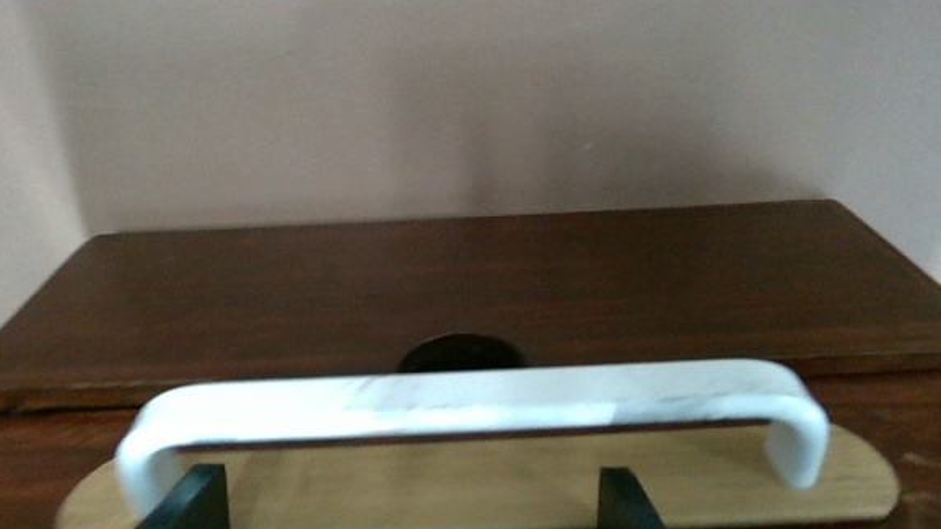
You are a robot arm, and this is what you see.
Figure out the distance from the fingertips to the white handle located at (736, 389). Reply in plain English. The white handle located at (736, 389) lies roughly 8.5 cm from the fingertips.
